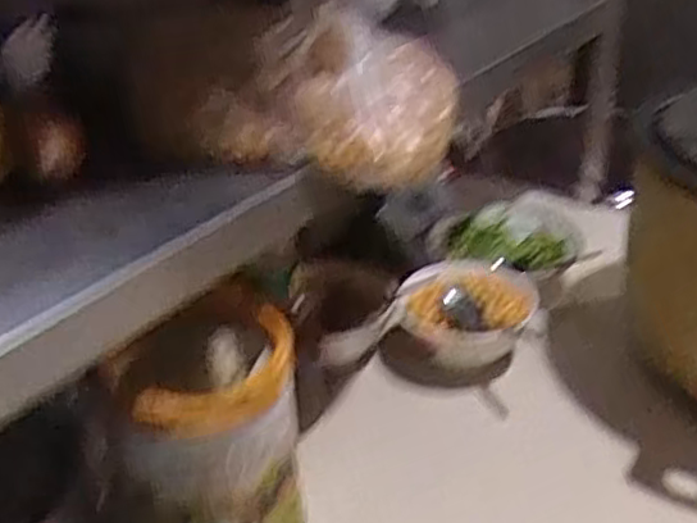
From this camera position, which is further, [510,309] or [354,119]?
[510,309]

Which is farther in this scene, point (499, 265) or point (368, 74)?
point (499, 265)

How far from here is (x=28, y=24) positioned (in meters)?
0.614

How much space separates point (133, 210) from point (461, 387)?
37.6 cm

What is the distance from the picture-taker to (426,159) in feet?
2.093

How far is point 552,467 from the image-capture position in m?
0.729

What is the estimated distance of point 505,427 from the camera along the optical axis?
763mm

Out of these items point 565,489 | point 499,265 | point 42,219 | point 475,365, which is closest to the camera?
point 42,219

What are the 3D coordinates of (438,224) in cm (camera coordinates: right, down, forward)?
(11.0, -4.4, 99.0)

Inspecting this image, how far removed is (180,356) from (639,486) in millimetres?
401

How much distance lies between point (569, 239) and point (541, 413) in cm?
28.7

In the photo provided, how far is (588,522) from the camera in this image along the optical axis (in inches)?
27.21

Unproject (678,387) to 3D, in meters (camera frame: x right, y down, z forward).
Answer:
(0.304, 0.116, 0.729)

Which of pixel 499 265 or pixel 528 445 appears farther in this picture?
pixel 499 265

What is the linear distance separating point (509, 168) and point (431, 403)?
0.758 meters

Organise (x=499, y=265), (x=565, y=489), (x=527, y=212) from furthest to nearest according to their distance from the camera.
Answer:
(x=527, y=212) > (x=499, y=265) > (x=565, y=489)

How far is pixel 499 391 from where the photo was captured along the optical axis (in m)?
0.793

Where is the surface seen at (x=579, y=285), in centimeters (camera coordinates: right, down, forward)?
(27.1, 2.8, 94.1)

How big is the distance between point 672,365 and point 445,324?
221 millimetres

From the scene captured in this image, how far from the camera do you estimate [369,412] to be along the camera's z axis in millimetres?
797

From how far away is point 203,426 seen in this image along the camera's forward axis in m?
0.534

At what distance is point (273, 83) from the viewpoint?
1.911 ft

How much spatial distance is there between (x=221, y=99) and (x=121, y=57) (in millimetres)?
174
